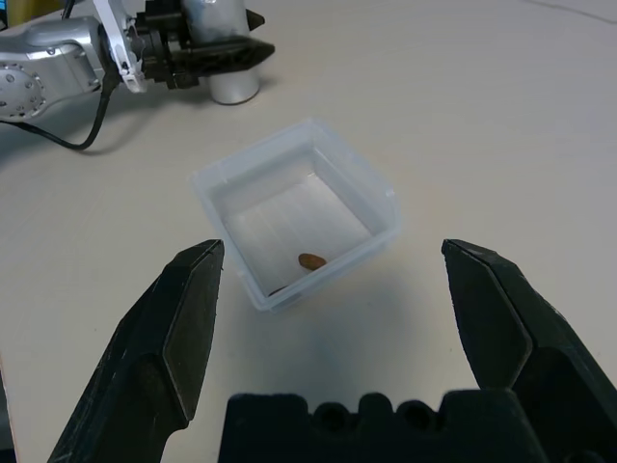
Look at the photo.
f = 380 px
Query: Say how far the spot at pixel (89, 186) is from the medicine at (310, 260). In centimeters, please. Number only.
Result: 22.3
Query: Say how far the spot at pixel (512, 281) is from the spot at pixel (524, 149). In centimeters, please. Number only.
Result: 25.1
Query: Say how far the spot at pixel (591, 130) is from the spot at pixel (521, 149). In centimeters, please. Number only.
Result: 6.1
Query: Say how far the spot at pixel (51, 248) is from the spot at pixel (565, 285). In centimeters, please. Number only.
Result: 35.7
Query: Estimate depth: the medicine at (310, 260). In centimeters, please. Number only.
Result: 24.7
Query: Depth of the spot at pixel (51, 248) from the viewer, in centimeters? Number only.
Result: 29.1
